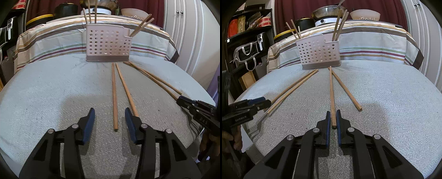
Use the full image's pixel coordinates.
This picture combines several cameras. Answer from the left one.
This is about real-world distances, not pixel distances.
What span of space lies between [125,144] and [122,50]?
0.32 m

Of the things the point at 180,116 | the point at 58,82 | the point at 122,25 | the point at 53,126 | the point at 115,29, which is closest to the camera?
the point at 53,126

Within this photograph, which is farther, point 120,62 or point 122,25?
point 122,25

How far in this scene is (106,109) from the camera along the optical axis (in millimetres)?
143

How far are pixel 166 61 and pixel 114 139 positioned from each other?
1.918ft

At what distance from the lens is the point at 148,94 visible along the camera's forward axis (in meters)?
0.18

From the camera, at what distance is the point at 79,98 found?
0.511ft

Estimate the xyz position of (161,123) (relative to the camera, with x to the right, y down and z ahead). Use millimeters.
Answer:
(90, 62, 122)

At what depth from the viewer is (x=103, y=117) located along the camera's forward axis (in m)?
0.13

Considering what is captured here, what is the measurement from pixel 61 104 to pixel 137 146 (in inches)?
5.78

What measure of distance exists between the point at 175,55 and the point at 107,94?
0.70m

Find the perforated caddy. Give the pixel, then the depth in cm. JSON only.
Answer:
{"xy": [107, 44], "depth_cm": 28.2}

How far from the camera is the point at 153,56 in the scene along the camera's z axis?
21.05 inches

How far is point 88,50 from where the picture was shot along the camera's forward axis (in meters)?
0.29

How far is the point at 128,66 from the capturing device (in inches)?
11.63

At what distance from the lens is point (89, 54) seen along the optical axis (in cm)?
29.7

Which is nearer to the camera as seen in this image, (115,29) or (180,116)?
(180,116)

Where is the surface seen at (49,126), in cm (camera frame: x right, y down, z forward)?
(-9.6, 6.0, 10.0)
